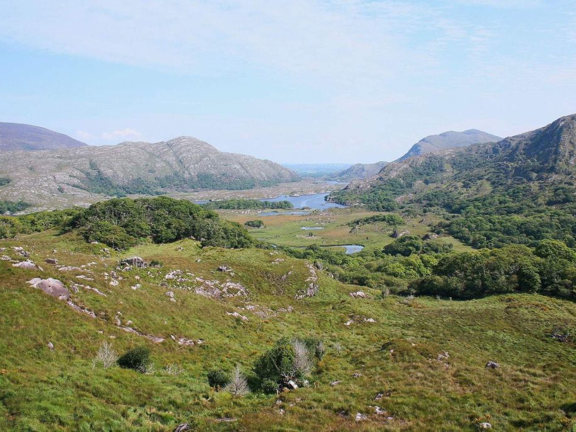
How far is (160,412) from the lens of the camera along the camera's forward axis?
20231 millimetres

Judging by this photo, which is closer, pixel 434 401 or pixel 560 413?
pixel 560 413

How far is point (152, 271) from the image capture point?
2027 inches

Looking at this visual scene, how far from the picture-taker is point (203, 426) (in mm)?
18840

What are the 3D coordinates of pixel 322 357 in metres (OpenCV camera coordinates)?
(3.47, 14.37, 33.72)

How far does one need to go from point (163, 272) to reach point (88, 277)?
52.7ft

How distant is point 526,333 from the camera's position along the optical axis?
48.9 metres

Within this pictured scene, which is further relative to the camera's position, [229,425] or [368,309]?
[368,309]

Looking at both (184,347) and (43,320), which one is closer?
(43,320)

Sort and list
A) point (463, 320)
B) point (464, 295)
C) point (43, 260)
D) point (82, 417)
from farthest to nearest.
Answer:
point (464, 295), point (463, 320), point (43, 260), point (82, 417)

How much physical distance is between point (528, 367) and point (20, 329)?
1702 inches

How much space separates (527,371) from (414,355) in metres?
9.59

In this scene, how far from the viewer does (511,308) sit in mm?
60033

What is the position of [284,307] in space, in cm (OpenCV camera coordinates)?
(-60, 1489, 5367)

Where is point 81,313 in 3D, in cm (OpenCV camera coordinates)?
(-1758, 834, 2850)

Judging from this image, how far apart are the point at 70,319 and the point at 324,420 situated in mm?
21240

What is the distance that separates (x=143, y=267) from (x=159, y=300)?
55.7 ft

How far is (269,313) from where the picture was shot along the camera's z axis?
48.7 meters

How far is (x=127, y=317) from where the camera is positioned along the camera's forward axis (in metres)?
31.5

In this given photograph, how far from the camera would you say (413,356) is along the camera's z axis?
31.9 metres

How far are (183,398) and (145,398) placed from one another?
7.74 ft

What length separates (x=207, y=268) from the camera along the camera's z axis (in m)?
59.4

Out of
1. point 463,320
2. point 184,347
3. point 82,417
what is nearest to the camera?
point 82,417
